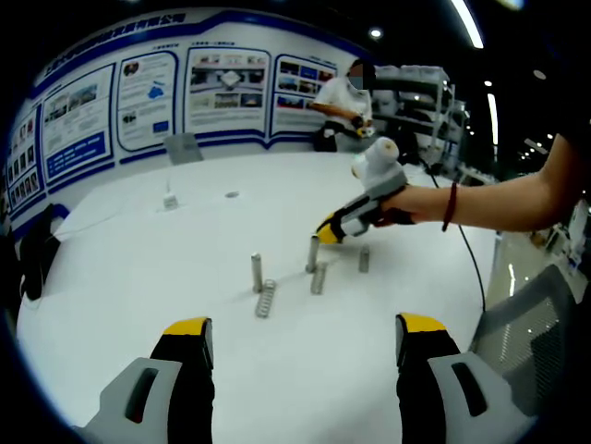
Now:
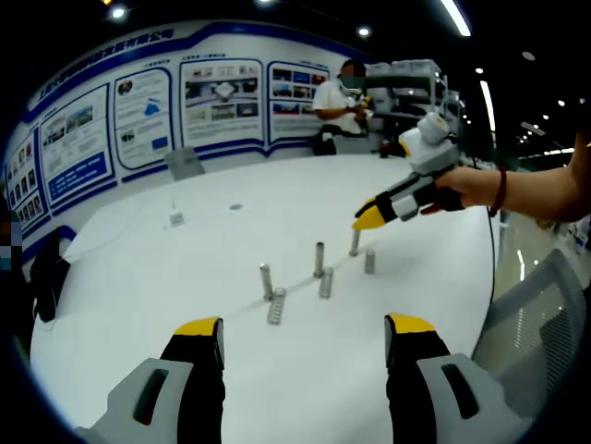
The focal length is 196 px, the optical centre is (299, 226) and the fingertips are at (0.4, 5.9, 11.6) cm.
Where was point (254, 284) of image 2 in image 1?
[245, 274]
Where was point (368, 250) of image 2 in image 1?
[363, 248]
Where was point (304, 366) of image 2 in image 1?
[292, 363]
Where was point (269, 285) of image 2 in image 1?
[259, 276]
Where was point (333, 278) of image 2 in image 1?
[326, 274]
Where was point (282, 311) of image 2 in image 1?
[271, 304]
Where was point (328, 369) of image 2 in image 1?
[318, 367]
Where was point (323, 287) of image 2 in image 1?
[315, 282]
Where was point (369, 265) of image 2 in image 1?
[363, 264]
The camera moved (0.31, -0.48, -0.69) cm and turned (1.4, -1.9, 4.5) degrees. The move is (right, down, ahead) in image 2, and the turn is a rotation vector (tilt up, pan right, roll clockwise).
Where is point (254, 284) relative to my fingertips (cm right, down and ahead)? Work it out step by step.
Match in image 1: (245, 274)
Lens distortion: small
With the camera's turn undone = (245, 274) rotated by (-1.4, 1.9, -4.5) degrees = (256, 283)
Shift in x = 256 - 254 = 2 px, too small to triangulate
Depth by eye ≈ 28.0 cm
Right of the camera ≈ -6.8 cm
Down from the camera ≈ 8.7 cm
From the fingertips = (right, down, depth) - fingertips = (-6.8, 8.7, 28.0) - (0.4, 5.9, 11.6) = (-7.2, 2.8, 16.4) cm
Between the fingers? no
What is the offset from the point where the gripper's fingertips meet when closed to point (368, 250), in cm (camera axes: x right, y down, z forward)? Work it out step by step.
Match in image 1: (363, 248)
Lens distortion: small
With the camera's turn undone = (363, 248) rotated by (-1.4, 1.9, -4.5) degrees = (372, 248)
Shift in x = 372 - 368 = 4 px, too small to triangulate
Depth by eye ≈ 33.4 cm
Right of the camera ≈ 12.4 cm
Down from the camera ≈ 4.2 cm
From the fingertips = (right, down, depth) - fingertips = (12.4, 4.2, 33.4) - (0.4, 5.9, 11.6) = (12.0, -1.7, 21.8) cm
Between the fingers? no
